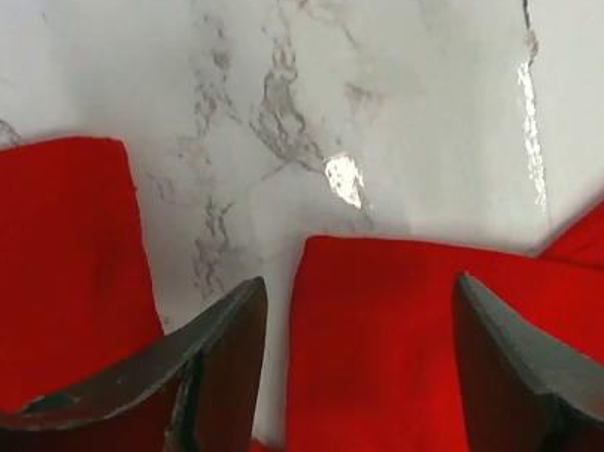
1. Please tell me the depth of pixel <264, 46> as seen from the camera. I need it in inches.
It's about 5.6 inches away.
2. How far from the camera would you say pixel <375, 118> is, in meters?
That's 0.152 meters.
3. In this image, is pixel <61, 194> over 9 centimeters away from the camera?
yes
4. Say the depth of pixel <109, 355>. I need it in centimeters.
I'd estimate 14.7 centimeters.
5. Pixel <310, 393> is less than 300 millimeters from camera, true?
yes
